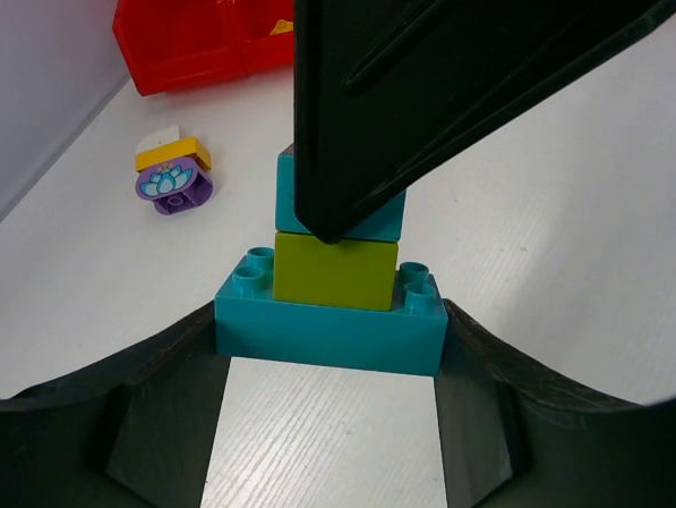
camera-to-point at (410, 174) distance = 9.4 cm
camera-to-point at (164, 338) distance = 10.6 cm
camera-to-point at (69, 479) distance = 6.3 cm
